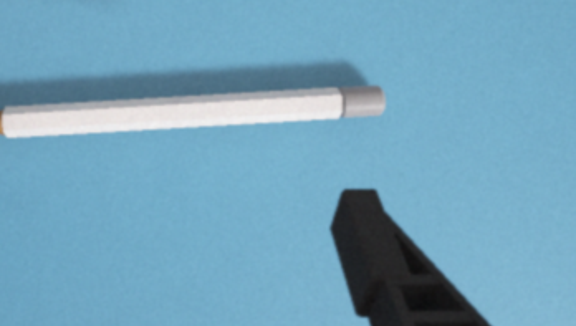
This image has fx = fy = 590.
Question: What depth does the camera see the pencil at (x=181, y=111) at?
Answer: 155 millimeters.

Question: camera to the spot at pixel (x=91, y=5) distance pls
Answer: The spot at pixel (x=91, y=5) sits about 154 millimeters away.

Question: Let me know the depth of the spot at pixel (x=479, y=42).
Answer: Roughly 177 millimeters.

